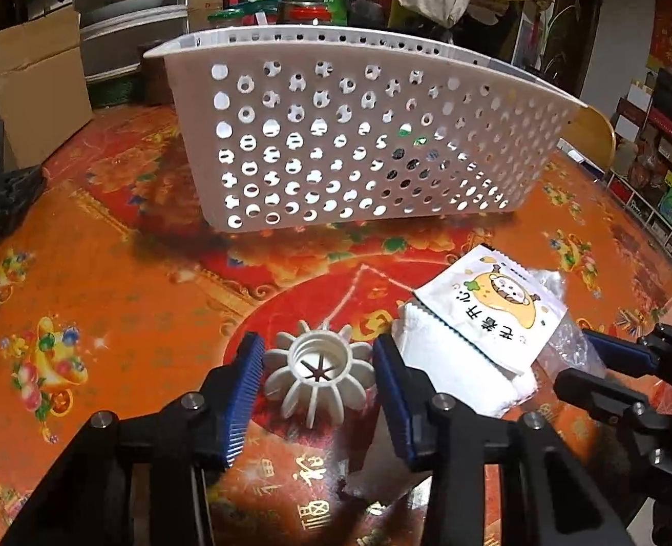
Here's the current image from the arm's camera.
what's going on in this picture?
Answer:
a dark gripper with blue pads is positioned around a white gear-like plastic piece on a patterned orange and red surface, with a packet, a white cloth and a plastic basket nearby.
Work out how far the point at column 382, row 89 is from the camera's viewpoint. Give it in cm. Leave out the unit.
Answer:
15.0
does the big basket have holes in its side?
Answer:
yes, lots of them
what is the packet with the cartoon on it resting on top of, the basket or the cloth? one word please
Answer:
cloth
